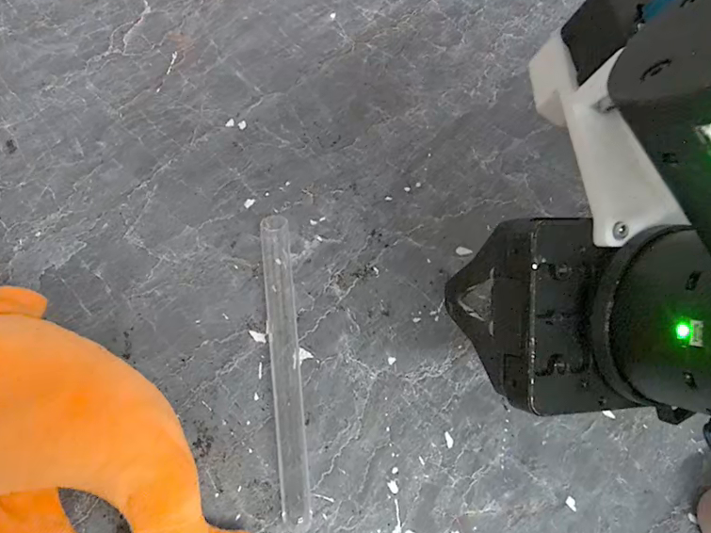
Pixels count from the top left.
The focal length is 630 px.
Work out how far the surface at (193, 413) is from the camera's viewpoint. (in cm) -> approximately 29.7cm
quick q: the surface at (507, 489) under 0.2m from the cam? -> no
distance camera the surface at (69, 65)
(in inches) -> approximately 14.6in
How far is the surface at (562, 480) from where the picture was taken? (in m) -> approximately 0.325m
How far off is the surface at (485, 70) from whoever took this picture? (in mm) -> approximately 438mm
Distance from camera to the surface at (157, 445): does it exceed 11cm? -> yes
